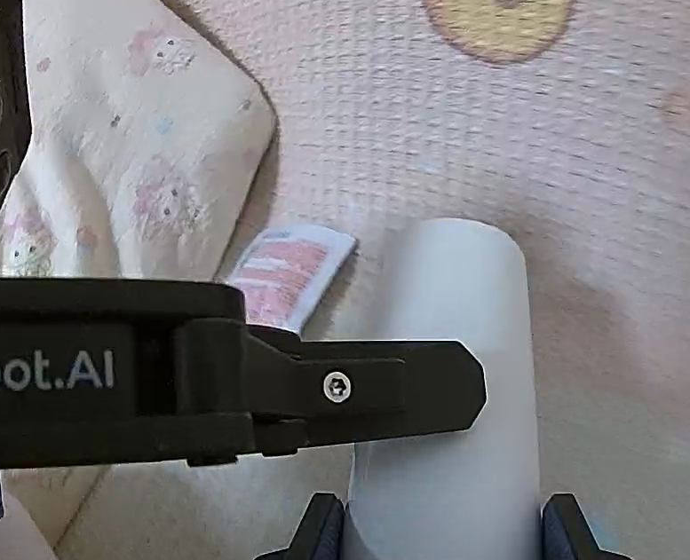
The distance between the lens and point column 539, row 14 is 0.20 metres.
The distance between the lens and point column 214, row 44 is 0.24 metres.
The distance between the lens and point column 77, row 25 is 0.26 metres.
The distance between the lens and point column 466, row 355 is 0.10 metres.
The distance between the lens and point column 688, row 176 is 0.18 metres.
